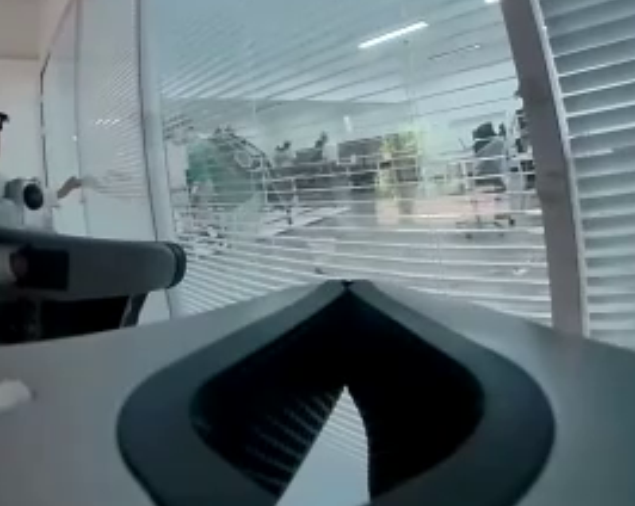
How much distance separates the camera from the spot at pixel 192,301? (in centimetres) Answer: 107.2 cm
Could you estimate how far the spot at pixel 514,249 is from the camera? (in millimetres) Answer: 427 mm
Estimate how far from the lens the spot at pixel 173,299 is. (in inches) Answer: 45.8 in
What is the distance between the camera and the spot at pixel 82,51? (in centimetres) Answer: 146.4 cm
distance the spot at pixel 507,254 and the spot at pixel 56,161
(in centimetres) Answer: 292.5 cm
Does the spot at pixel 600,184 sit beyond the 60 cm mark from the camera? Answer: no
